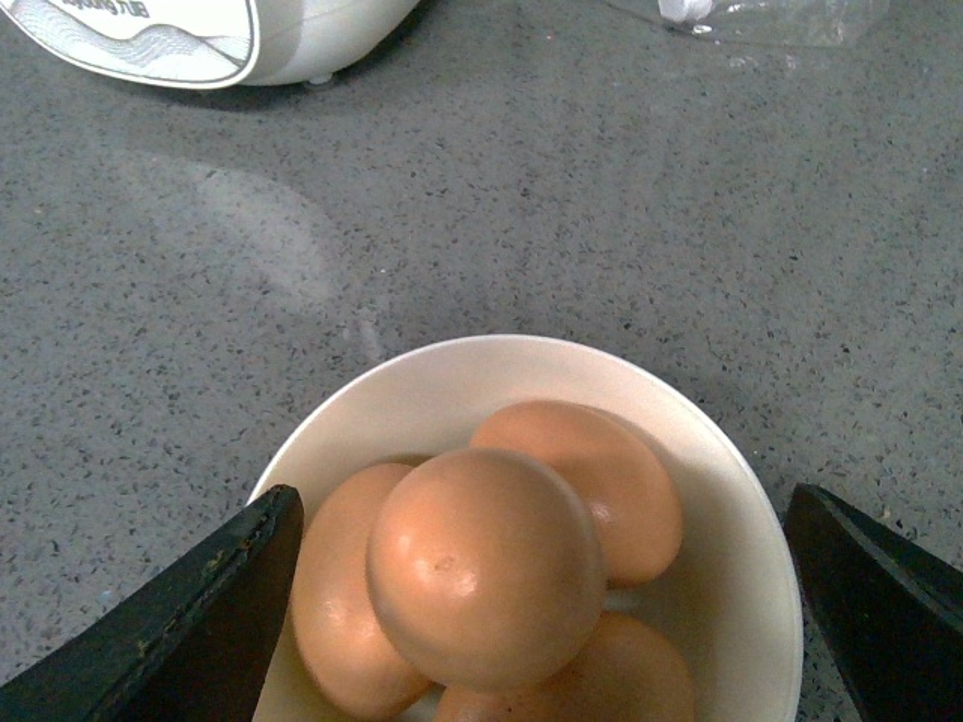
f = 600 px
Prompt: Sideways adjustment for the egg @ (486, 570)? Tell me briefly.
Response: 0.3 in to the left, more or less.

Prompt: Looking at the gripper, is the white bowl @ (413, 402) off to its left or its right? Tell me briefly.
Response: Should be left.

Prompt: find the forward offset of the white bowl @ (413, 402) from the fingertips along the tool axis
Answer in a sentence.
Response: That'd be 2.1 in.

